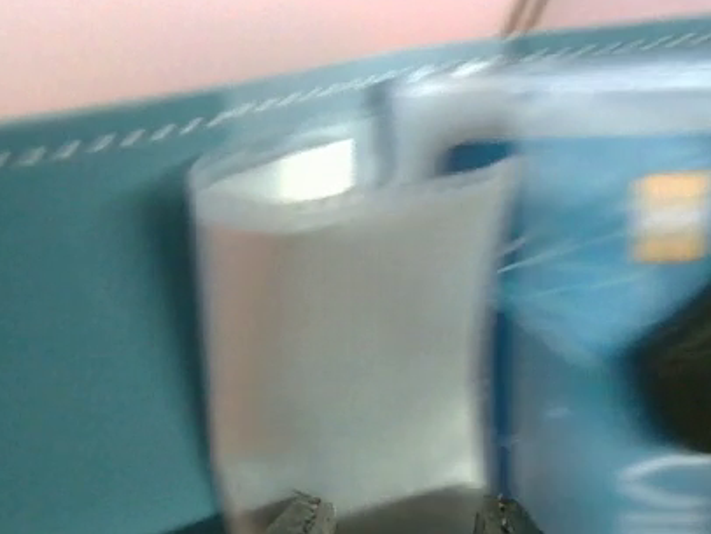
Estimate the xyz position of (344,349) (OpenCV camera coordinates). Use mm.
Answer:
(-1, 10, 85)

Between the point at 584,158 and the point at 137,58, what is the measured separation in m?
0.56

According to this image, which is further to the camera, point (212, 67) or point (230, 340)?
point (212, 67)

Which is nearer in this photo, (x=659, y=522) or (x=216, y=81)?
(x=659, y=522)

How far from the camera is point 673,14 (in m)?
0.68

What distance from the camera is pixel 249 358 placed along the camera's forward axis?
0.273 ft

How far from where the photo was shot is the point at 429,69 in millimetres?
83

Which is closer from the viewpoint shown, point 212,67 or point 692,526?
point 692,526

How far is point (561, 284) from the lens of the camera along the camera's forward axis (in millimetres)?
84

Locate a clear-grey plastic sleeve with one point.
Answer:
[345, 354]

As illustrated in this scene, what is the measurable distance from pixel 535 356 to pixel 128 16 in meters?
0.54

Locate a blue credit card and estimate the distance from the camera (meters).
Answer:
(634, 407), 0.086 meters

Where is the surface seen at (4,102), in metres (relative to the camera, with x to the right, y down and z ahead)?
(-0.261, -0.122, 0.532)

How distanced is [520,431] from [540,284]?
2.2cm

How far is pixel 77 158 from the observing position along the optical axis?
6.7 cm

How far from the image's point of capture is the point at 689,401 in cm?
8.1

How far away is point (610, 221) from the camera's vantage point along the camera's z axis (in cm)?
8.0

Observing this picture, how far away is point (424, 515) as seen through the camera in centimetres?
9.7
